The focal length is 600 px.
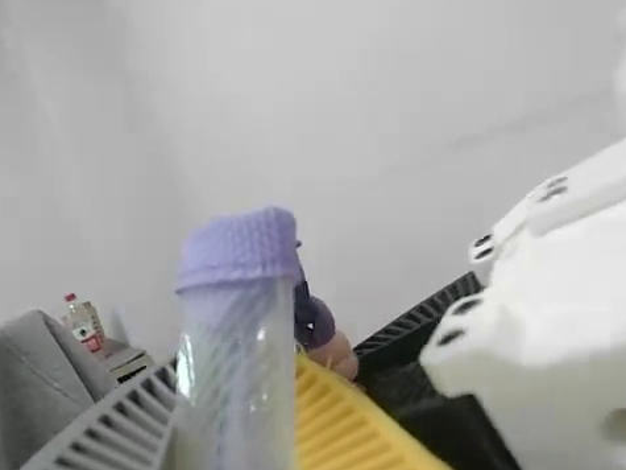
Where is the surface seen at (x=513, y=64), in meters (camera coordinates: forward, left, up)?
(0.795, -0.257, 0.221)

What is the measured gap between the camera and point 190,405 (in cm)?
13.1

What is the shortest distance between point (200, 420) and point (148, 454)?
0.015 m

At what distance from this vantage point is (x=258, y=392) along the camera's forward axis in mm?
132

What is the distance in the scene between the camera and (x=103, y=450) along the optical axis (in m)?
0.115

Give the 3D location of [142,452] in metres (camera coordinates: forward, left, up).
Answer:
(0.117, 0.033, -0.043)

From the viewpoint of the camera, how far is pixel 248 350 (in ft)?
0.434

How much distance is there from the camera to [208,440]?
127 millimetres

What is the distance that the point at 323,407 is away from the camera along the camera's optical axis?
140 mm

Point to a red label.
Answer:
[92,343]

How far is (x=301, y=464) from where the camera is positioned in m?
0.129

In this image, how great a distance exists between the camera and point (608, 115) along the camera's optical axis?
716 millimetres
